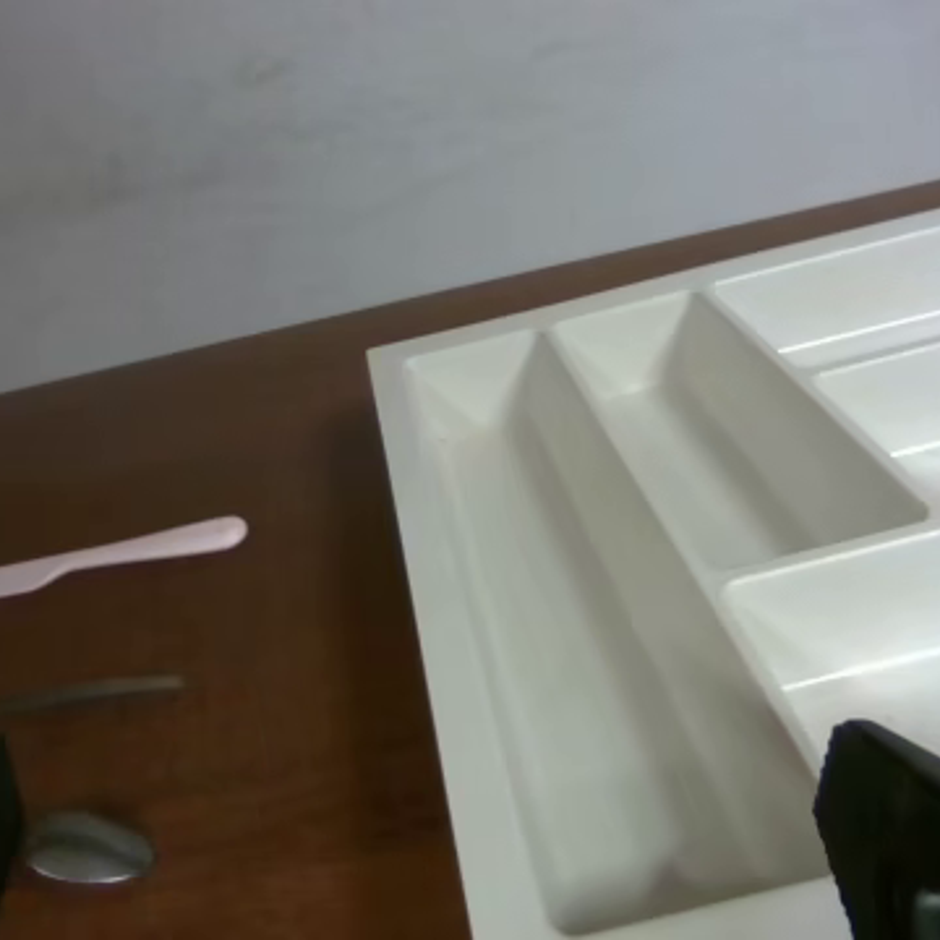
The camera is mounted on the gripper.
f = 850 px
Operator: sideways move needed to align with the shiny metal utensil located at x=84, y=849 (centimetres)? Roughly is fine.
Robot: Looks like 11 centimetres left.
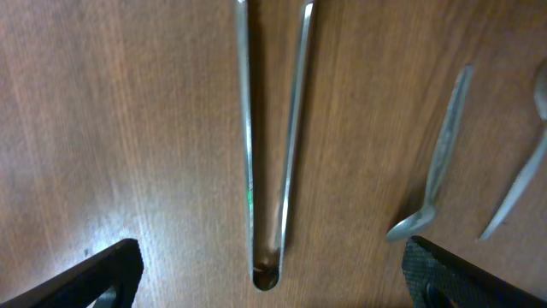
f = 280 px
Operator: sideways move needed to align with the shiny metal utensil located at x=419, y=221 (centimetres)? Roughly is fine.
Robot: Looks like 10 centimetres right.
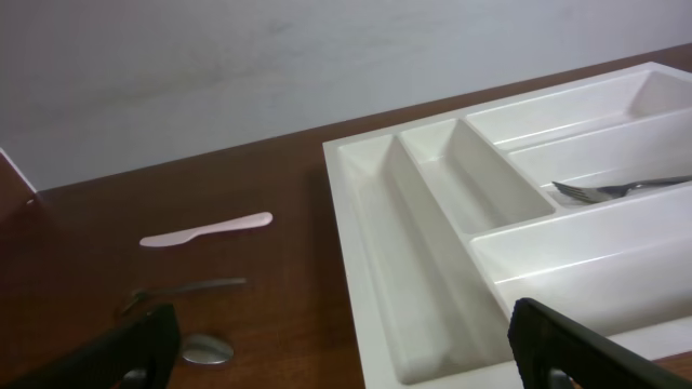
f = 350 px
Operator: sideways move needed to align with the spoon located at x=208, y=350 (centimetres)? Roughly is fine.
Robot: Looks like 11 centimetres left.
